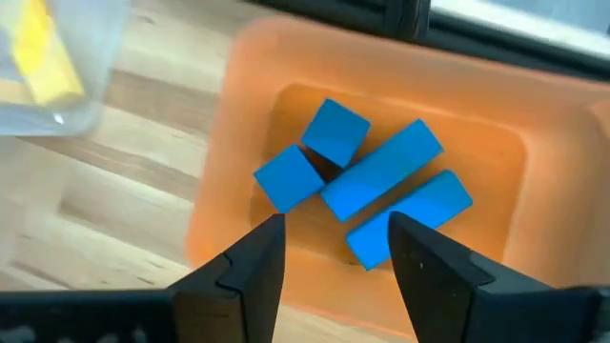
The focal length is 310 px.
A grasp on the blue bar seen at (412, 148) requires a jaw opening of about 2.4 cm.
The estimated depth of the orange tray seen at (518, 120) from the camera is 19.8 cm.
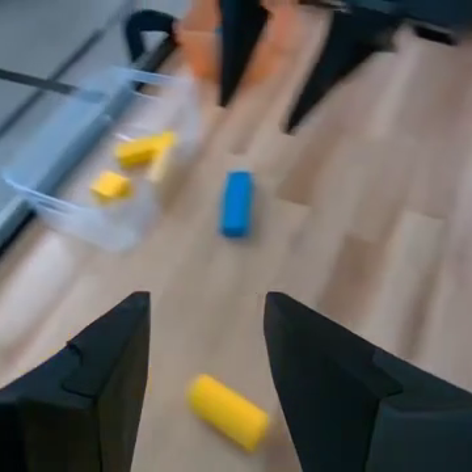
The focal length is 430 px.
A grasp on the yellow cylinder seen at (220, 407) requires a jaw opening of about 2.8 cm.
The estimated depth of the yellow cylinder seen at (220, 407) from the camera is 31.6 cm.
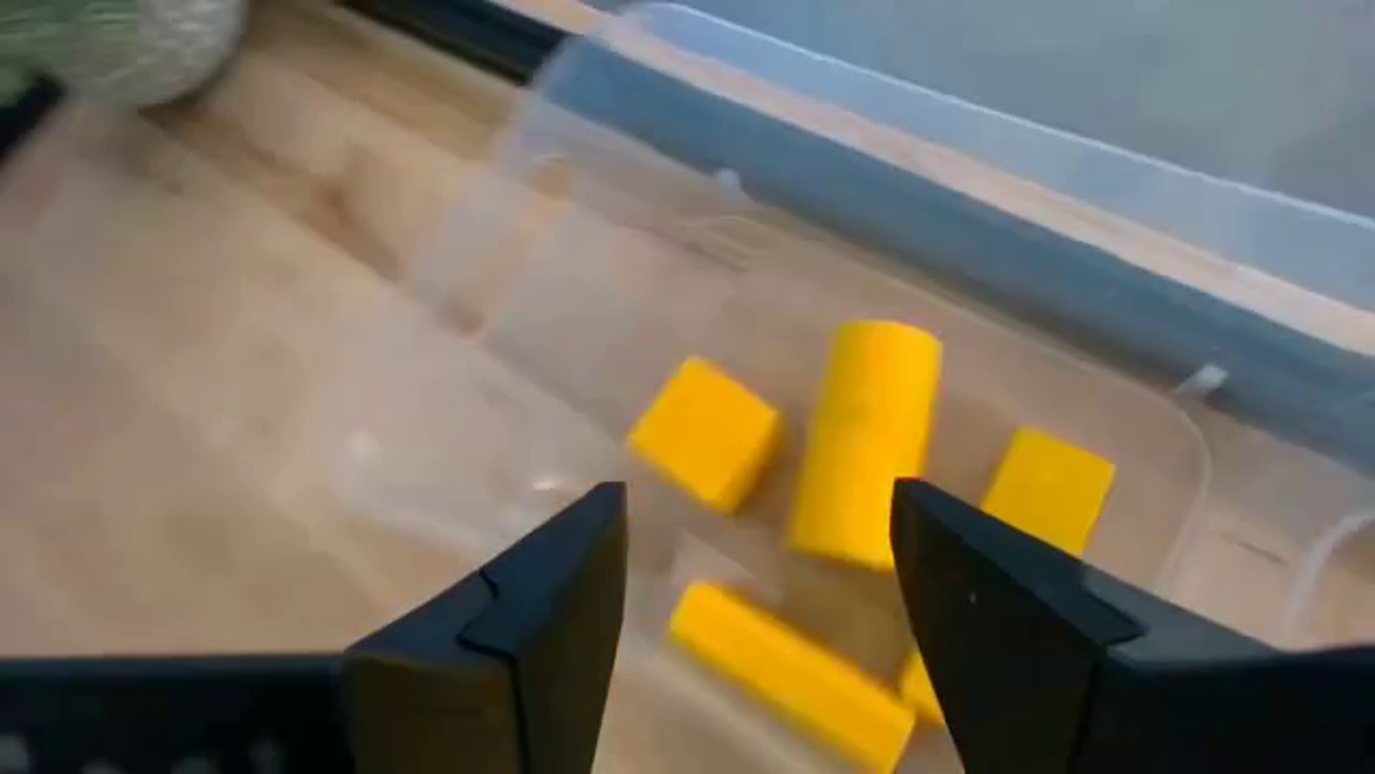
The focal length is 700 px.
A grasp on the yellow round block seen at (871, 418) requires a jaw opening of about 3.1 cm.
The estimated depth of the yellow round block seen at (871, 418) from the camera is 17.8 cm.
